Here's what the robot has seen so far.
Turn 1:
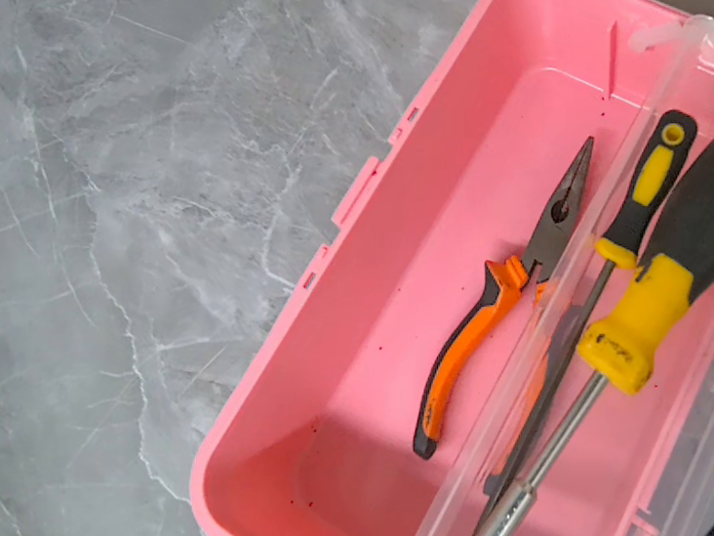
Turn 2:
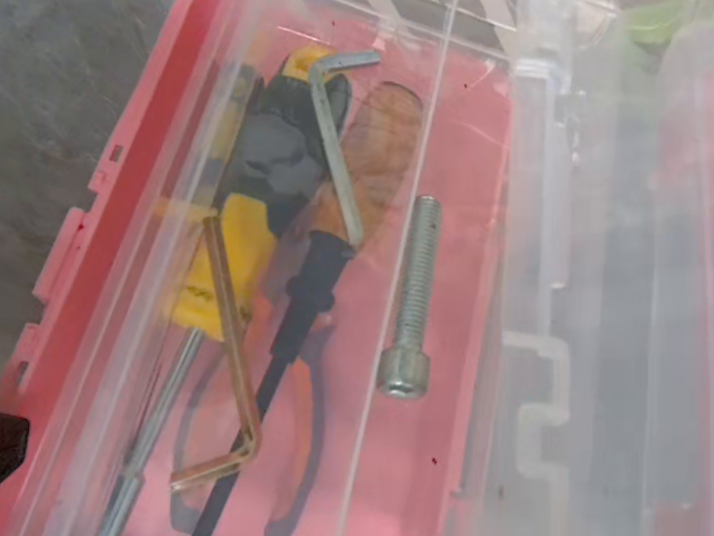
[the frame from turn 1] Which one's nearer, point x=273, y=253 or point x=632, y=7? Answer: point x=632, y=7
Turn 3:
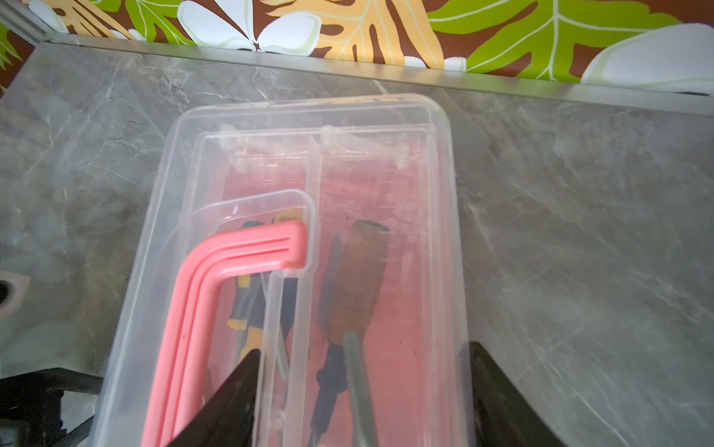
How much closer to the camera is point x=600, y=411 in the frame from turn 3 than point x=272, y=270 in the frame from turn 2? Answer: 0.103 m
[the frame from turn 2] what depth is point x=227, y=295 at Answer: ~0.251 m
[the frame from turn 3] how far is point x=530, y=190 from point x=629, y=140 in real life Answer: ~0.091 m
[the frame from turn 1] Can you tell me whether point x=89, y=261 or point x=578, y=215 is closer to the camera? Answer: point x=578, y=215
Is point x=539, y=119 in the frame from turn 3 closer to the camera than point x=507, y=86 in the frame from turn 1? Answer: yes
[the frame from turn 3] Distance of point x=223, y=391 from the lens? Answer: ~0.073 m
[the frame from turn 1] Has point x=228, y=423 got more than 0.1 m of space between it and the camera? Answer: yes
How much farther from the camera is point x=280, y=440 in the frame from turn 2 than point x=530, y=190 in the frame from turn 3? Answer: 0.046 m
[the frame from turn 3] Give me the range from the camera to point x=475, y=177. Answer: ~0.230 m
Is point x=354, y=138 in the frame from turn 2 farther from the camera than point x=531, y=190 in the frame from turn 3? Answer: yes
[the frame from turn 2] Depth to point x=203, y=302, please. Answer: ~0.251 m
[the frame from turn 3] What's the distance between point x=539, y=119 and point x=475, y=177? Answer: ~0.079 m
